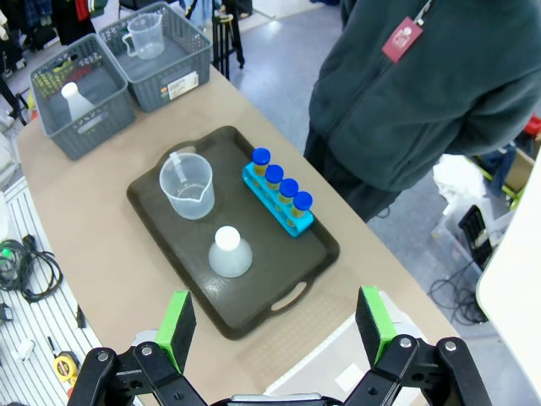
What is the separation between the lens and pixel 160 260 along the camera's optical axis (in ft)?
1.92

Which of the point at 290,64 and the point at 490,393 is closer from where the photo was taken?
the point at 490,393

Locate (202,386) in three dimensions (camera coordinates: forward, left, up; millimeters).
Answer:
(501, 130, -336)

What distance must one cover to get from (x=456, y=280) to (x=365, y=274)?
1.34 meters

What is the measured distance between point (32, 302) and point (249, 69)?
75.56 inches

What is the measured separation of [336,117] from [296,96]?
1.38m

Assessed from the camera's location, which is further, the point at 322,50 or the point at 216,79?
the point at 322,50

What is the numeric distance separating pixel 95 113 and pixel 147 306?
16.74 inches

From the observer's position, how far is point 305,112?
74.85 inches

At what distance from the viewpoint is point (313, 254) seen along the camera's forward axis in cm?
61.5

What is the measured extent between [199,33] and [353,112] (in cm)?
42.6

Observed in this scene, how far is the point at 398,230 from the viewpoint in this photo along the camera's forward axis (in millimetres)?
1663

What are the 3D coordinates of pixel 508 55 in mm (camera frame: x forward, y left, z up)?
(326, -364, 235)

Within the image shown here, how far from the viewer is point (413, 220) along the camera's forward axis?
169.4cm

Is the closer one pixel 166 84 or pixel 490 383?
pixel 166 84

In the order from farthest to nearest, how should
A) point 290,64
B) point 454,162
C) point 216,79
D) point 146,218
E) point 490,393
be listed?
1. point 290,64
2. point 454,162
3. point 490,393
4. point 216,79
5. point 146,218

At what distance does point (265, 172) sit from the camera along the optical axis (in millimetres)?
552

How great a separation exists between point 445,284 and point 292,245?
1391 mm

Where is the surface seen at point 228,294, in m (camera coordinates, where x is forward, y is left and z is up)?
(0.569, 0.082, -0.166)

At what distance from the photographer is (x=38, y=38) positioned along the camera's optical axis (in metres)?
1.87

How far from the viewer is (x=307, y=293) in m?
0.58

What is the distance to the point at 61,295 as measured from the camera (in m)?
0.65

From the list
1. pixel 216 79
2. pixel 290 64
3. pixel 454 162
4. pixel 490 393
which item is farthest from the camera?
pixel 290 64
